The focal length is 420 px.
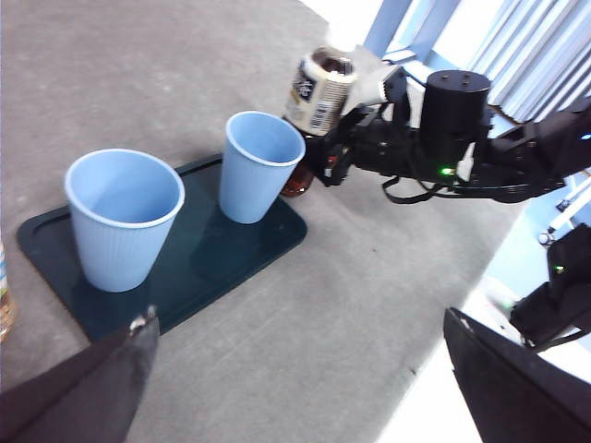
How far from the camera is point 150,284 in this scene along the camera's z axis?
0.397 metres

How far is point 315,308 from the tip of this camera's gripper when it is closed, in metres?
0.338

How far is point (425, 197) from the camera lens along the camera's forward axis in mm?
514

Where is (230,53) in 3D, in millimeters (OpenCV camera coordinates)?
(-129, -303, 753)

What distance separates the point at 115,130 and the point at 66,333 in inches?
10.68

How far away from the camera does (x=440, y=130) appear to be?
408mm

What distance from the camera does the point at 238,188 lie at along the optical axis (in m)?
0.445

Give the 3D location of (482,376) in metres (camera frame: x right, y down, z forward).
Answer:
(0.042, 0.036, 0.099)

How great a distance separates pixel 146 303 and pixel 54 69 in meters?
0.370

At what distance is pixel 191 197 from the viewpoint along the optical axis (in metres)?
0.488

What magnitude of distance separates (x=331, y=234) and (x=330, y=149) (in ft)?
0.386

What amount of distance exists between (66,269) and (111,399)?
12.72 inches

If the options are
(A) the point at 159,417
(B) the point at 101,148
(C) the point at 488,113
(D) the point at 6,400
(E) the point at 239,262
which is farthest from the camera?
(B) the point at 101,148

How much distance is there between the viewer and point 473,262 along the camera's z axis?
61.3cm

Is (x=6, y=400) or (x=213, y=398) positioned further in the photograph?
(x=213, y=398)

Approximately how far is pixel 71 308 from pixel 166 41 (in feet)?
1.671

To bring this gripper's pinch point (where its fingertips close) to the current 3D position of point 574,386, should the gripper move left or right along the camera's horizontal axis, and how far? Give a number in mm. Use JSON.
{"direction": "right", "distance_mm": 50}

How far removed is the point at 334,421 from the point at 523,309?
0.985 ft

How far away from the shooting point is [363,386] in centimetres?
41.4

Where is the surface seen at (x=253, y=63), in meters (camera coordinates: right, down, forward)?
(-0.089, -0.288, 0.761)

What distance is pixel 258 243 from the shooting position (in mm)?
481

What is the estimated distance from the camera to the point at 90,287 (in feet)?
1.225

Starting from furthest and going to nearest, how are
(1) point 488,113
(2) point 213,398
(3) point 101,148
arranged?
(3) point 101,148
(1) point 488,113
(2) point 213,398

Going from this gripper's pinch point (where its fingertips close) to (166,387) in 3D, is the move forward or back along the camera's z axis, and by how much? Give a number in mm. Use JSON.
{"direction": "forward", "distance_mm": 223}

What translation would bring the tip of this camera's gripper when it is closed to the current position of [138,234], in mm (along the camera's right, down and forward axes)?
(-124, -20, 190)

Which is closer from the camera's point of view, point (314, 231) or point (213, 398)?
point (213, 398)
